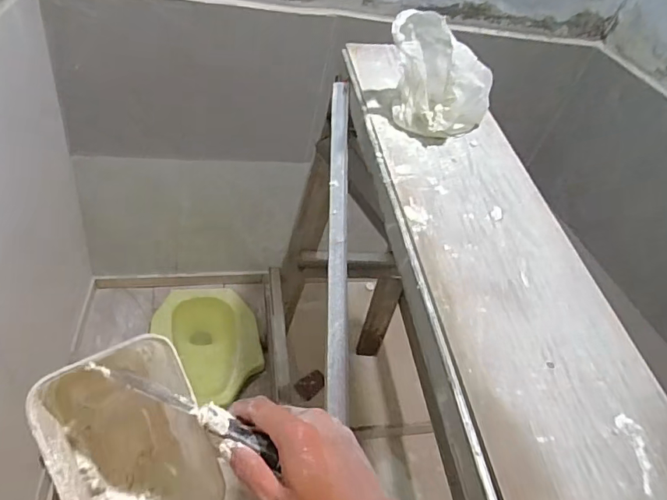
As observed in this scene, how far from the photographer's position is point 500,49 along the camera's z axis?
1.574 m

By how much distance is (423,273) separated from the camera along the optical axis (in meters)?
0.561

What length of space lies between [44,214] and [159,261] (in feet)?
1.529

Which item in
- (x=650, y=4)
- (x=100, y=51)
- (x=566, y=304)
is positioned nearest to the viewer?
(x=566, y=304)

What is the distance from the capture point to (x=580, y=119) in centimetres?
161.5

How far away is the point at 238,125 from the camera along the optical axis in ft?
4.756

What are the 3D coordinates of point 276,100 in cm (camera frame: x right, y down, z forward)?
(-17.0, -44.1, 140.1)

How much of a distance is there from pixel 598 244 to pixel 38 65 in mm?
1686

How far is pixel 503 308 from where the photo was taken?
548 millimetres

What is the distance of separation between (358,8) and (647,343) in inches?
45.98

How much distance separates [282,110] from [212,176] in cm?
31.9

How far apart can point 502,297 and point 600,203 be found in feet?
4.117

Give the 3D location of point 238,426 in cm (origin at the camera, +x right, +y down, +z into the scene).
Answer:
(-7.6, 14.0, 38.7)

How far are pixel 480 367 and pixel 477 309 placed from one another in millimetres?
70

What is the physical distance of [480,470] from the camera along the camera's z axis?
44.0cm

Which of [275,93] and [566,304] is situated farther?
[275,93]

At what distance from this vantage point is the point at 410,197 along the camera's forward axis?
25.34 inches

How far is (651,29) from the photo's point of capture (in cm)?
137.5

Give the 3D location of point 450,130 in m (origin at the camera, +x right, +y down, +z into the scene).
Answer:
(0.172, -0.178, 0.730)

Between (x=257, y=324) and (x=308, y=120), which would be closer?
(x=308, y=120)

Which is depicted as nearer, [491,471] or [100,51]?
[491,471]

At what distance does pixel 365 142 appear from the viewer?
74.1 centimetres

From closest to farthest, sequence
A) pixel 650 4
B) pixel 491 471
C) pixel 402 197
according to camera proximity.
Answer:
pixel 491 471 → pixel 402 197 → pixel 650 4
